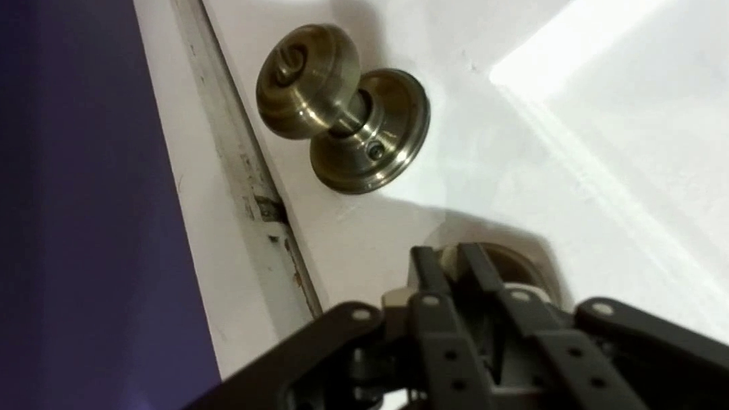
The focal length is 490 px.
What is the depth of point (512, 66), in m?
0.22
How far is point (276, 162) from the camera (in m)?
0.28
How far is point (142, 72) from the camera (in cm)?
40.9
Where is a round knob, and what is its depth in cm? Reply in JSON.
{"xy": [310, 70], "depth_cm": 19.9}
